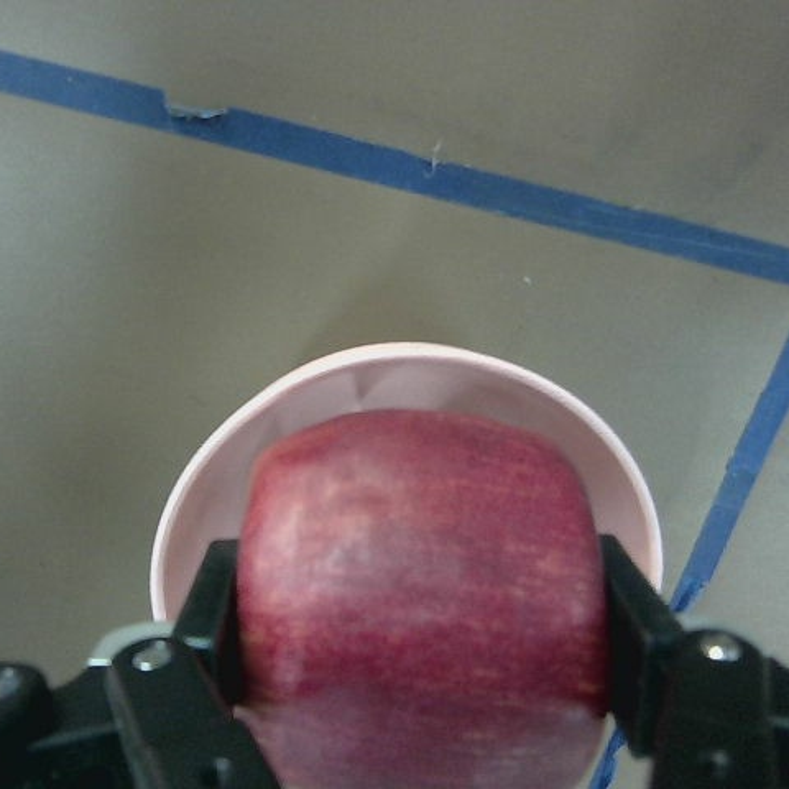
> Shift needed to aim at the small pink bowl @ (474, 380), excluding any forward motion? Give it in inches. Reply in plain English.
Roughly 0.8 in right and 1.2 in up.
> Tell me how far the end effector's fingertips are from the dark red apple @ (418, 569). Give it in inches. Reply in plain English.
About 1.4 in straight-line.
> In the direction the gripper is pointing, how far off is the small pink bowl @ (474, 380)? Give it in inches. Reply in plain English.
Close to 2.3 in.
